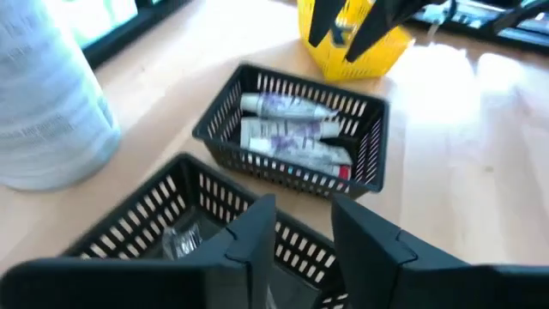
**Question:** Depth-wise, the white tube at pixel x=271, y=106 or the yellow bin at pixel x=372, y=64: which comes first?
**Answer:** the white tube

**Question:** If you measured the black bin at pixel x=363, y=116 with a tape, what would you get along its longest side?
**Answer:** 0.155 m

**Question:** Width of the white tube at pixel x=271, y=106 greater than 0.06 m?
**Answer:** no

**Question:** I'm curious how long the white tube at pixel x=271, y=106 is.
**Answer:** 0.099 m

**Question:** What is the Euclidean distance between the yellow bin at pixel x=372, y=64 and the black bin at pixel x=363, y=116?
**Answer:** 0.116 m

